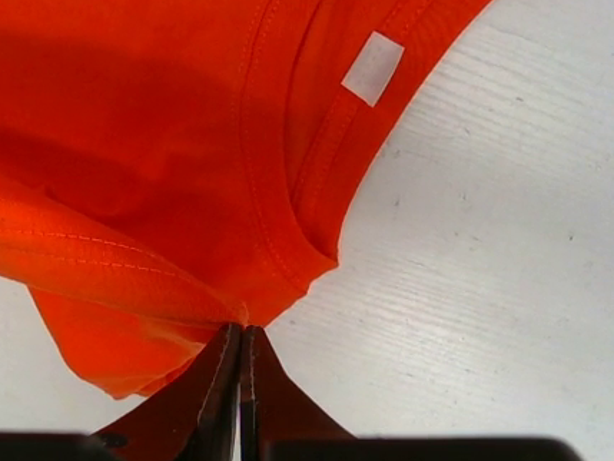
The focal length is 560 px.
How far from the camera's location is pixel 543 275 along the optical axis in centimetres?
27.7

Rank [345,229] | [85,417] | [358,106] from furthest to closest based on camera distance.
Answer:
[85,417] > [345,229] > [358,106]

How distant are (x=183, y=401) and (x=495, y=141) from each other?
215mm

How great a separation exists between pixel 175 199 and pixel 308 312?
0.088 metres

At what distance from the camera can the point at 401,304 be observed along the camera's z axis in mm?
284

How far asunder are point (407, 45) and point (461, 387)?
171mm

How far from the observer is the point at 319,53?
0.825ft

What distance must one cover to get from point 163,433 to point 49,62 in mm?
230

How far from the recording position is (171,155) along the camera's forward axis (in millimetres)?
261

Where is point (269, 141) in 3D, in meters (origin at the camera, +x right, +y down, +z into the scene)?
(-0.017, -0.040, 0.257)

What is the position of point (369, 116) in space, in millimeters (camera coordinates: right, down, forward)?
(28, -50, 258)

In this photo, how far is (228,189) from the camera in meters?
0.262

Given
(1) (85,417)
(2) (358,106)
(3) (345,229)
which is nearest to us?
(2) (358,106)

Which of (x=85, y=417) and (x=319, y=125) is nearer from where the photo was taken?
(x=319, y=125)

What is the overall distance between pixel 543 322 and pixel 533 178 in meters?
0.072

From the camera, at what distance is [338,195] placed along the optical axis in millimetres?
266

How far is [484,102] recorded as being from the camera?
260 millimetres

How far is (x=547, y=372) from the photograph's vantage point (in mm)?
288

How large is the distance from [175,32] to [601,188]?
20.5 cm

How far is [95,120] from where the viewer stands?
0.260 metres

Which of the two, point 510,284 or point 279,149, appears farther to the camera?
point 510,284

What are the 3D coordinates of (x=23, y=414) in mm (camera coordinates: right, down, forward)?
(-169, 110, 315)

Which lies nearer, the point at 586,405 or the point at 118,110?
the point at 118,110
